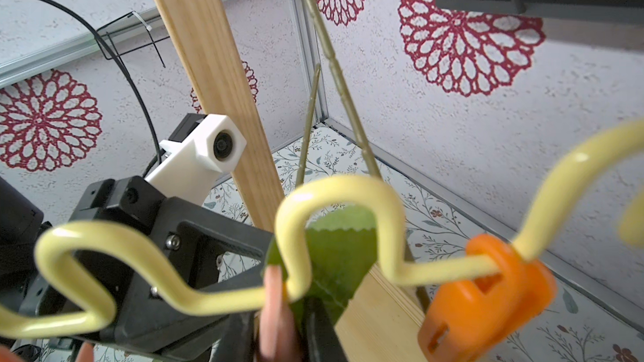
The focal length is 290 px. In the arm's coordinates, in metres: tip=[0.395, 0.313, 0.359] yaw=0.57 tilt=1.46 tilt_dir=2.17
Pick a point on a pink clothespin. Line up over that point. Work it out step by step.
Pink clothespin: at (278, 328)
Going straight down, the gripper lands at: (280, 316)
Gap right in the picture ≈ 0.002 m
Gap up in the picture ≈ -0.010 m
Picture right, in the arm's axes = (cos(yaw), sin(yaw)) = (cos(0.57), sin(0.57)) = (0.842, 0.540)
Picture up, in the arm's axes = (-sin(yaw), cos(yaw)) = (-0.540, 0.842)
Move = gap right × picture right + gap up × picture up = 0.002 × (0.842, 0.540) + (-0.010) × (-0.540, 0.842) = (0.007, -0.007) m
Goal = tip + move = (0.395, 0.313) + (0.007, -0.007) = (0.402, 0.306) m
Distance to move = √(0.007² + (-0.007)²) = 0.010 m
Lined up to begin with (within 0.02 m)? 0.010 < 0.02, so yes
